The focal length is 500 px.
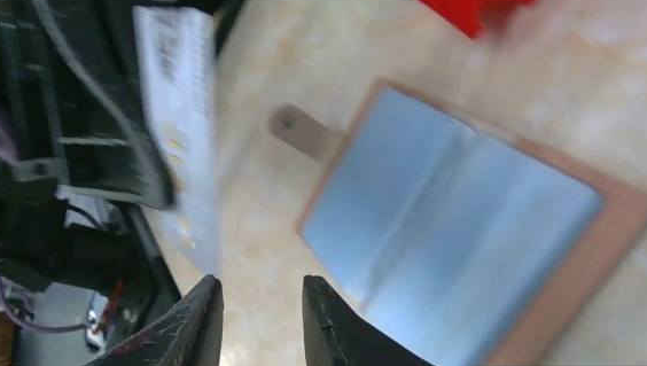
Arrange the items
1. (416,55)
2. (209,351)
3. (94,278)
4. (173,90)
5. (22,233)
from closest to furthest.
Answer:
(209,351) → (173,90) → (416,55) → (22,233) → (94,278)

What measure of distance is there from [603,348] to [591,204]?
0.157 feet

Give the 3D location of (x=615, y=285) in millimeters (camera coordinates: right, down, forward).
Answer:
(97, 34, 172)

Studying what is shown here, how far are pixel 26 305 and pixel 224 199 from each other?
1.779 feet

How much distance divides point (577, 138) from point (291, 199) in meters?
0.176

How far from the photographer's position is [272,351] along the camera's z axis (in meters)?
0.291

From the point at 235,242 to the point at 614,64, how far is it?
25.4cm

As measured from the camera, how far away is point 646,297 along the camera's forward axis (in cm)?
16.4

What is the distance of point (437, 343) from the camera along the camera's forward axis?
200 mm

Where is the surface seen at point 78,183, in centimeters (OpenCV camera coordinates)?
(-11.0, 0.0, 21.3)

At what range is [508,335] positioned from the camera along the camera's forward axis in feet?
0.603

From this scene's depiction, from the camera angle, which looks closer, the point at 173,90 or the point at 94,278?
the point at 173,90

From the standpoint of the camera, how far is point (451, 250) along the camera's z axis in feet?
0.692

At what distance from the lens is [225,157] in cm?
41.6

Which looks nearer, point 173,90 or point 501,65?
point 173,90

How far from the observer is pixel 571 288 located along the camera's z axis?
17.7cm

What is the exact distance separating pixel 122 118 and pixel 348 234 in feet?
0.418

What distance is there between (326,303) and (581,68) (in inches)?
6.08

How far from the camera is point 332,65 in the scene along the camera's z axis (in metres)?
0.340

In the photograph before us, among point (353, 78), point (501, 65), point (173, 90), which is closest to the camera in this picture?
point (173, 90)

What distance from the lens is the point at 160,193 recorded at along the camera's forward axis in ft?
0.569

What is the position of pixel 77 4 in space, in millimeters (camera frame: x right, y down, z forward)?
(-103, -75, 202)

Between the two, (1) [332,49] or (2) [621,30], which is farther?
(1) [332,49]
